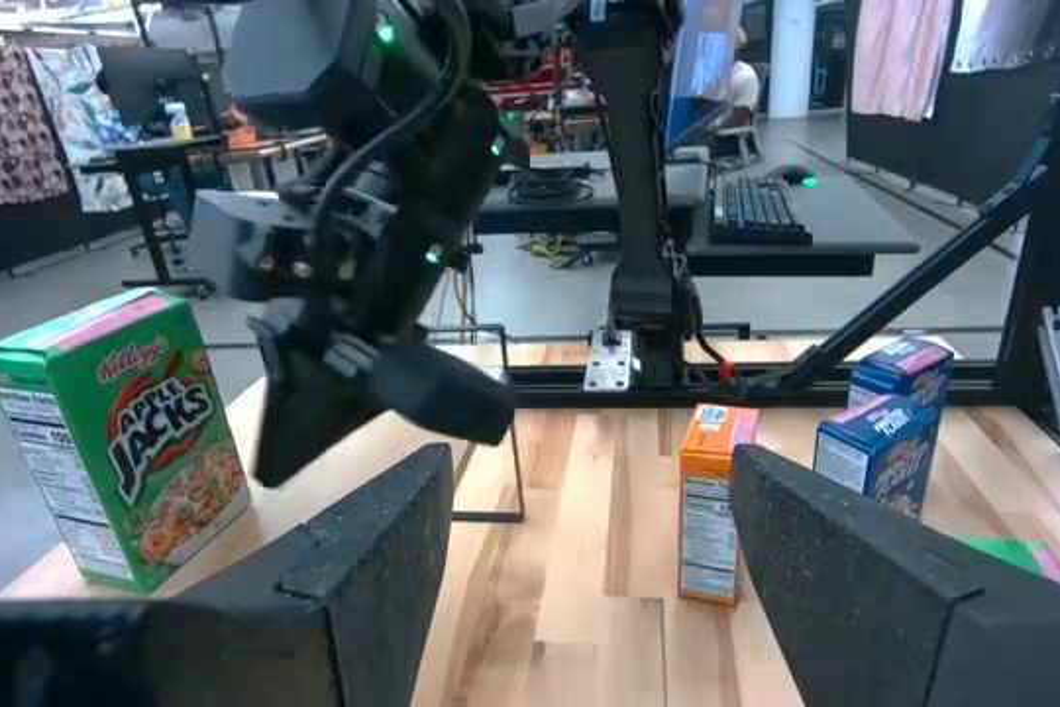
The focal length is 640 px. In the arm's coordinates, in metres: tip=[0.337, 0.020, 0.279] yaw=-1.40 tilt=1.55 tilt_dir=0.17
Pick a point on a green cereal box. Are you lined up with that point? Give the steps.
Green cereal box: pixel (101, 380)
Spot straight below the gripper: below the picture
Offset right in the picture ≈ -0.217 m
Offset up in the picture ≈ 0.173 m
Picture right, in the arm's axes = (cos(yaw), sin(yaw)) = (cos(-1.40), sin(-1.40)) = (0.170, -0.985)
Picture up, in the arm's axes = (-sin(yaw), cos(yaw)) = (0.985, 0.170)
Move = offset right × picture right + offset up × picture up = -0.217 × (0.170, -0.985) + 0.173 × (0.985, 0.170) = (0.134, 0.243) m
Target = tip + move = (0.337, 0.020) + (0.134, 0.243) = (0.471, 0.263) m
Distance to move = √(0.134² + 0.243²) = 0.277 m
Lined up (within 0.02 m)? 0.277 ≥ 0.02, so no
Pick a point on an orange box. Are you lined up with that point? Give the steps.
Orange box: pixel (723, 425)
Spot straight below the gripper: below the picture
Offset right in the picture ≈ 0.106 m
Offset up in the picture ≈ 0.292 m
Picture right, in the arm's axes = (cos(yaw), sin(yaw)) = (cos(-1.40), sin(-1.40)) = (0.170, -0.985)
Picture up, in the arm's axes = (-sin(yaw), cos(yaw)) = (0.985, 0.170)
Move = offset right × picture right + offset up × picture up = 0.106 × (0.170, -0.985) + 0.292 × (0.985, 0.170) = (0.306, -0.055) m
Target = tip + move = (0.337, 0.020) + (0.306, -0.055) = (0.643, -0.035) m
Distance to move = √(0.306² + (-0.055)²) = 0.311 m
Lined up (within 0.02 m)? 0.311 ≥ 0.02, so no
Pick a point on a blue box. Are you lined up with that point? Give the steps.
Blue box: pixel (876, 440)
Spot straight below the gripper: below the picture
Offset right in the picture ≈ 0.194 m
Offset up in the picture ≈ 0.260 m
Picture right, in the arm's axes = (cos(yaw), sin(yaw)) = (cos(-1.40), sin(-1.40)) = (0.170, -0.985)
Picture up, in the arm's axes = (-sin(yaw), cos(yaw)) = (0.985, 0.170)
Move = offset right × picture right + offset up × picture up = 0.194 × (0.170, -0.985) + 0.260 × (0.985, 0.170) = (0.289, -0.147) m
Target = tip + move = (0.337, 0.020) + (0.289, -0.147) = (0.626, -0.127) m
Distance to move = √(0.289² + (-0.147)²) = 0.324 m
Lined up (within 0.02 m)? 0.324 ≥ 0.02, so no
